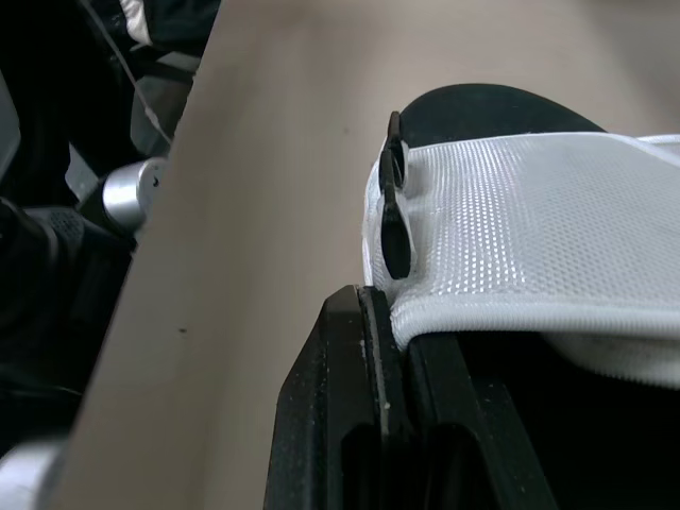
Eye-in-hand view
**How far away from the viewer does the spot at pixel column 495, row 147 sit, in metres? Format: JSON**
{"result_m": 0.123}

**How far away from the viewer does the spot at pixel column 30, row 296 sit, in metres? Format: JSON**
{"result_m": 0.240}

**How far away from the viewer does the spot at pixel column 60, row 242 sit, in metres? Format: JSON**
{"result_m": 0.263}

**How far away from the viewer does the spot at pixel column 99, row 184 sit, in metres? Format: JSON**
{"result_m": 0.362}

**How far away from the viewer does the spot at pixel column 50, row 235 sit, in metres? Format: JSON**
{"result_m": 0.259}

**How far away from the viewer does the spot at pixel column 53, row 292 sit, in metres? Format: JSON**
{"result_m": 0.254}

